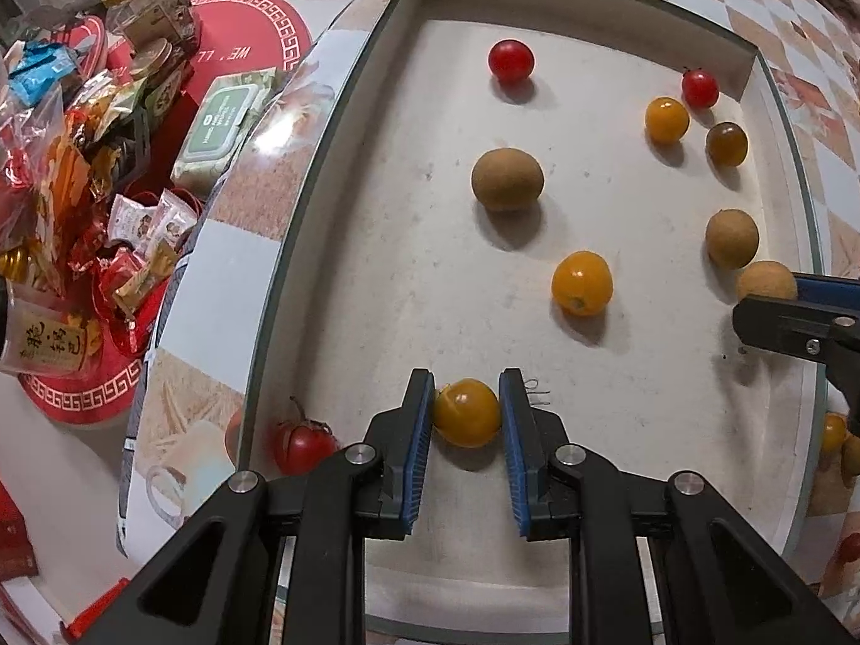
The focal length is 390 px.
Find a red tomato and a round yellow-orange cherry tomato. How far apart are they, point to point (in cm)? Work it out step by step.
Red tomato: at (699, 85), depth ≈ 15.8 cm
Round yellow-orange cherry tomato: at (583, 283), depth ≈ 12.3 cm
Offset across the image ≈ 13.3 cm
Depth offset = 15.8 - 12.3 = 3.5 cm
Total distance = √(offset across the image² + depth offset²) = √(13.3² + 3.5²) = 13.8 cm
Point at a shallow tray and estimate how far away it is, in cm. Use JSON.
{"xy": [395, 275], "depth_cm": 13.9}
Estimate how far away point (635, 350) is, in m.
0.135
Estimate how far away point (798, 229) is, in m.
0.132
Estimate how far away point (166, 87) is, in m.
0.279
